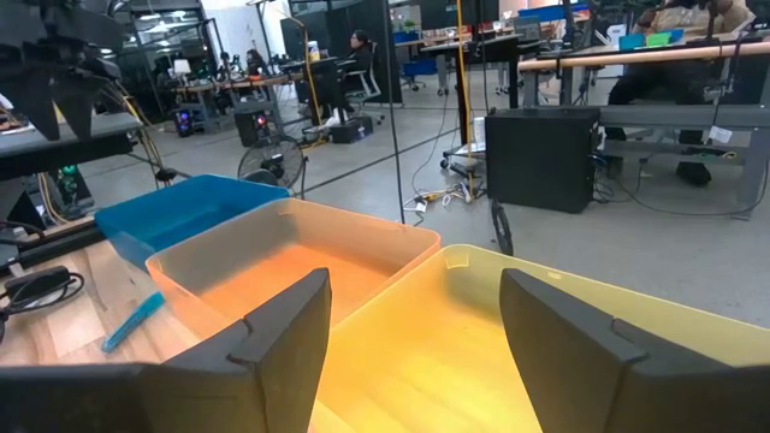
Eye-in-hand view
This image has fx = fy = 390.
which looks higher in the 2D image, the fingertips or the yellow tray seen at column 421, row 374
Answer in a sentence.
The fingertips are higher in the 2D image.
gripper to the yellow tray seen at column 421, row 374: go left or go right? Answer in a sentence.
Relative to the end effector, the yellow tray seen at column 421, row 374 falls on the right.
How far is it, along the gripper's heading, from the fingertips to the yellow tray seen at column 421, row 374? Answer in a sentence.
Measured along the approach axis, the fingertips are short of the yellow tray seen at column 421, row 374 by 14.1 centimeters.
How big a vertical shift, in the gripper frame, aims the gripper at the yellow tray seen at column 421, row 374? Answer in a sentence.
Looking through the wrist camera, the vertical separation between the gripper's forward line and the yellow tray seen at column 421, row 374 is 16.0 centimeters down.
